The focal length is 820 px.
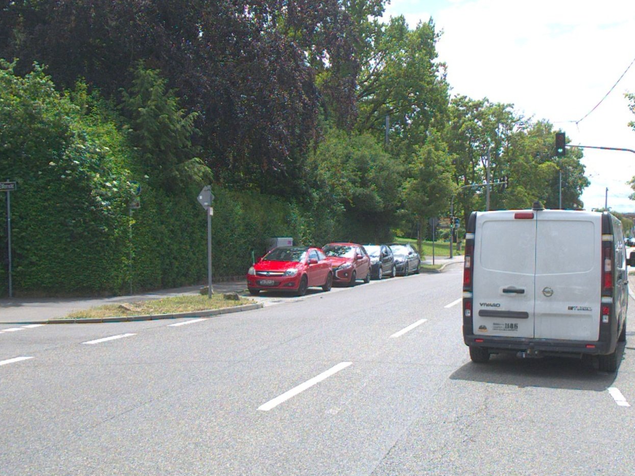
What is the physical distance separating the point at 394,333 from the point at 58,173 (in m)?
11.7

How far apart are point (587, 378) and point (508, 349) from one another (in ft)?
3.43

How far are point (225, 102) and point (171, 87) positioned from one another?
86.2 inches

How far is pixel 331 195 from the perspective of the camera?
3949cm

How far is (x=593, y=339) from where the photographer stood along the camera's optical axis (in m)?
9.52

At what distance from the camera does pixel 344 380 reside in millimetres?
9196

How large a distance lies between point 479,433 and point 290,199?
31.8 metres

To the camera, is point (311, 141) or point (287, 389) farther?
point (311, 141)

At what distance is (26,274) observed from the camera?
70.0ft

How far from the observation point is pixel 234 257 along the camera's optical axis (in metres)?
30.4

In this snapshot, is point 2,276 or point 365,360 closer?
point 365,360

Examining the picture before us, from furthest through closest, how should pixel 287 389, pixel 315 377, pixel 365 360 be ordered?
pixel 365 360 → pixel 315 377 → pixel 287 389

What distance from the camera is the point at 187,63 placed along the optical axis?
27176 mm

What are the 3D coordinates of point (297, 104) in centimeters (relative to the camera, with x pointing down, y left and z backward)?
(-509, 79, -3307)

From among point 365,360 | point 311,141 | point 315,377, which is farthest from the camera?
point 311,141

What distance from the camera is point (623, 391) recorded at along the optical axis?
8769 mm

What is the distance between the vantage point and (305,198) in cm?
3906

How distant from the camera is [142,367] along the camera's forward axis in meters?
10.4

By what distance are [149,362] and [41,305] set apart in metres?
9.90

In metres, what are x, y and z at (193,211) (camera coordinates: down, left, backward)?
(-0.81, 4.04, -27.00)

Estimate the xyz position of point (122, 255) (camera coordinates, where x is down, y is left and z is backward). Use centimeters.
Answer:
(46, 531, -2268)

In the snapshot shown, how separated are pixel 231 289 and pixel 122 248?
4139 mm

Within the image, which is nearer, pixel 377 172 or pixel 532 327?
pixel 532 327
